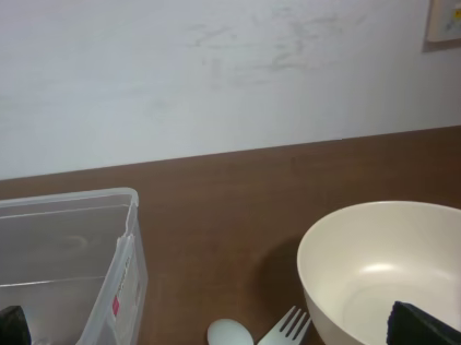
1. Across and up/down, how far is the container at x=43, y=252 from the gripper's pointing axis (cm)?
left: 16.2 cm, down: 13.4 cm
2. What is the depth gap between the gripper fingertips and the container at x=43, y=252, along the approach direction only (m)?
0.234 m
